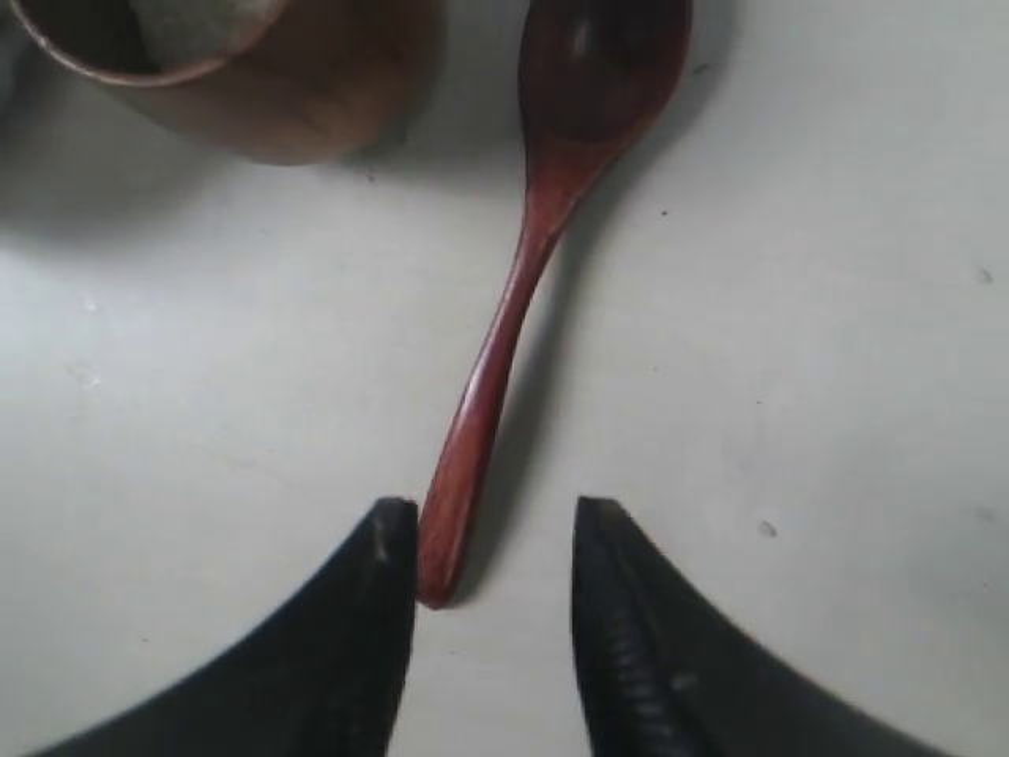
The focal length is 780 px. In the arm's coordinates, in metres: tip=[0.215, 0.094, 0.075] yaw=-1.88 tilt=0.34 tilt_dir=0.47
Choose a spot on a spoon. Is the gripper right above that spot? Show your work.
Spoon: at (601, 70)
Where the gripper would land: (575, 432)
Error right in the picture ≈ 0.003 m
Error up in the picture ≈ 0.091 m
Picture right, in the arm's axes = (cos(yaw), sin(yaw)) = (cos(-1.88), sin(-1.88)) = (-0.304, -0.953)
Picture up, in the arm's axes = (-sin(yaw), cos(yaw)) = (0.953, -0.304)
Move = error right × picture right + error up × picture up = 0.003 × (-0.304, -0.953) + 0.091 × (0.953, -0.304) = (0.086, -0.031) m
Goal = tip + move = (0.215, 0.094) + (0.086, -0.031) = (0.301, 0.063) m
Length of the move = √(0.086² + (-0.031)²) = 0.091 m
Lined up (within 0.02 m)? 0.091 ≥ 0.02, so no
